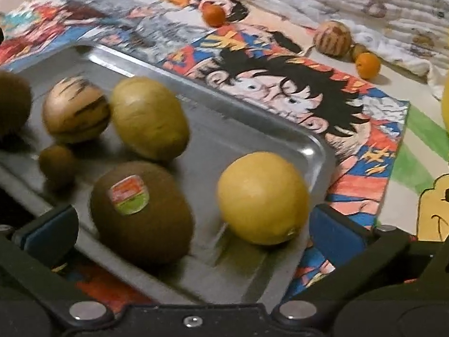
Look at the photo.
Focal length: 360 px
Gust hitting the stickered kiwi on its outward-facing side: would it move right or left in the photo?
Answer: right
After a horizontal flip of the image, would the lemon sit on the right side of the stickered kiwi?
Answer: no
